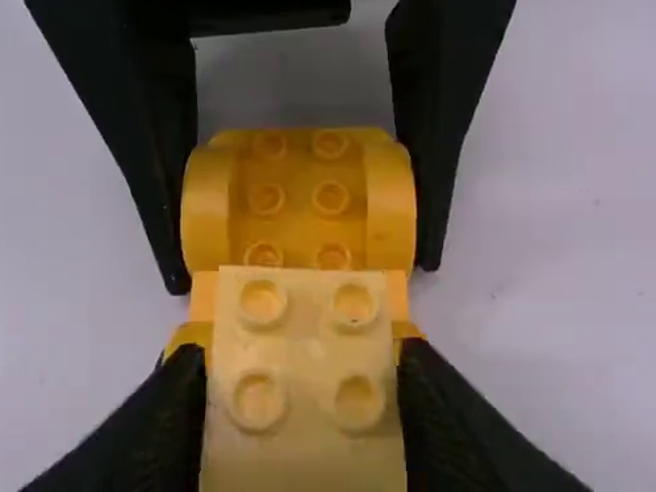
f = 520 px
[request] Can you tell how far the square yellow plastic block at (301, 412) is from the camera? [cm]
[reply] Roughly 8.5 cm.
